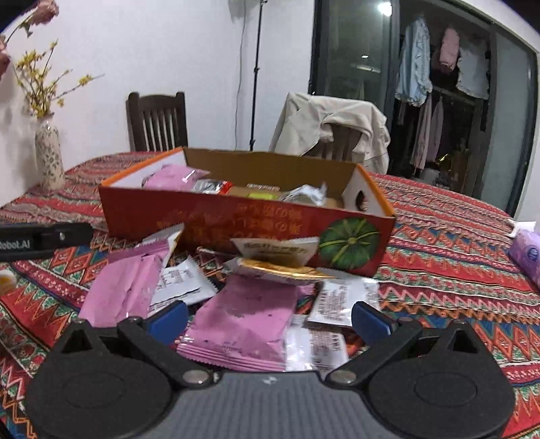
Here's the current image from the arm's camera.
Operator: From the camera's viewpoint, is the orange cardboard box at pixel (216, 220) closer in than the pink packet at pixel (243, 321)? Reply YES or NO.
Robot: NO
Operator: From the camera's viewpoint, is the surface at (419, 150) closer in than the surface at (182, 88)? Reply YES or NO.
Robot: NO
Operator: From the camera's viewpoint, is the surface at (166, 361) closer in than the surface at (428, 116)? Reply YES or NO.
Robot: YES
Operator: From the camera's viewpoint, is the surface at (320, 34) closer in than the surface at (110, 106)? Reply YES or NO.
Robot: NO
